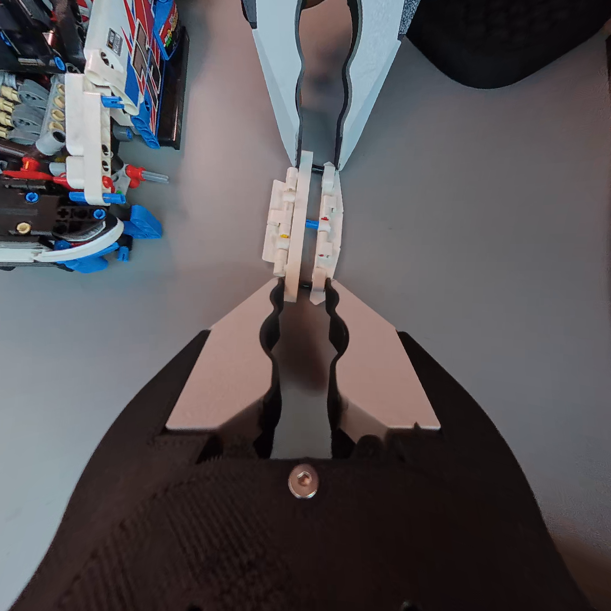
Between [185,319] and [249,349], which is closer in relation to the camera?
[249,349]

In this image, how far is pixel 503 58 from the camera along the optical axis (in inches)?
7.25

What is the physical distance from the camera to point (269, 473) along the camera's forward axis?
5.1 cm

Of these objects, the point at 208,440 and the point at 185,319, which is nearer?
the point at 208,440

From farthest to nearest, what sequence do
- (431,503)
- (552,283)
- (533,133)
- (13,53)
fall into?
(533,133) > (552,283) > (13,53) > (431,503)

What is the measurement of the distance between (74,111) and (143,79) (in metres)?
0.05

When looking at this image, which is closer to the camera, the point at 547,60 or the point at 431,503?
the point at 431,503

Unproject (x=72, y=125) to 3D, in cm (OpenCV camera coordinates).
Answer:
(-11.4, -8.8, 12.5)

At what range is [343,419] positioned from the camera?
7.2cm

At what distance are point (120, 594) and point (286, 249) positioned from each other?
143 mm

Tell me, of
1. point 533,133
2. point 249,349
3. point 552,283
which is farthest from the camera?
point 533,133

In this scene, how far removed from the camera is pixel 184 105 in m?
0.18

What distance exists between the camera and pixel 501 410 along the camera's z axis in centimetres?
14.9

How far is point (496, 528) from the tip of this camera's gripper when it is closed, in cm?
12.5

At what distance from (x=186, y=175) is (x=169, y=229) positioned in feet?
0.13

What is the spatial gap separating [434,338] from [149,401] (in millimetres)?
148

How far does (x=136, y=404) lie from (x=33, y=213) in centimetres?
11.9

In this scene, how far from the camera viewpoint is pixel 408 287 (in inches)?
6.36

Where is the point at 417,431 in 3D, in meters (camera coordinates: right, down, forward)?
(0.028, 0.031, 0.063)

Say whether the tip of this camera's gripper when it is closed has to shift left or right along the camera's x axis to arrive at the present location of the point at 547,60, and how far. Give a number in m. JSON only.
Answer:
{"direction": "right", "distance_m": 0.187}

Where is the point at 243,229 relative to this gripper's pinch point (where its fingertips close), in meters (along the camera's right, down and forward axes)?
(-0.040, -0.034, 0.010)

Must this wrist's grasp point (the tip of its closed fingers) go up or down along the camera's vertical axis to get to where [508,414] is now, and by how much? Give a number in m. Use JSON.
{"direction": "down", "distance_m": 0.078}

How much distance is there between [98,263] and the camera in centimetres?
13.7

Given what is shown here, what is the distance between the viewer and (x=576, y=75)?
0.673 feet

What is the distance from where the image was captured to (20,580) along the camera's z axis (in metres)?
0.12

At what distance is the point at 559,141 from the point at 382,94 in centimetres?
13.7

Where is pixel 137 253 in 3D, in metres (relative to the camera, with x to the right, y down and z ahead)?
(-0.102, -0.032, 0.155)
